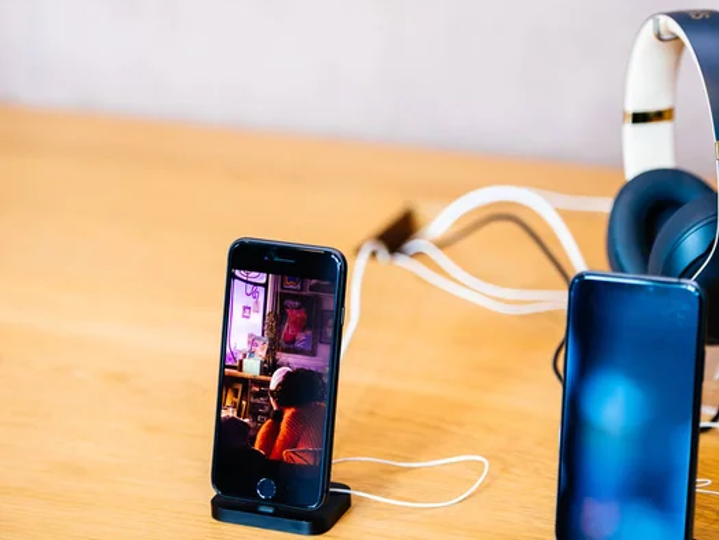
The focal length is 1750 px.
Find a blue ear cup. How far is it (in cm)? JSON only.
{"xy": [718, 277], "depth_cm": 93.5}
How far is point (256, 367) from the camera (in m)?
0.914
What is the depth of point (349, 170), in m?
1.453
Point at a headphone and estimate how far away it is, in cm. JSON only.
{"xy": [688, 203], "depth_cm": 97.6}
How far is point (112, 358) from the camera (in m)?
1.070
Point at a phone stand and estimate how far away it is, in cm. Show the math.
Pixel: (282, 514)
Endpoints: (211, 514), (347, 510)
Apparent size = √((347 - 211)² + (514 - 510)²) = 136 px
Physical size ≈ 7.0 cm
Depth = focal length × physical size / apparent size = 1750 × 7.0 / 136 = 90.1 cm
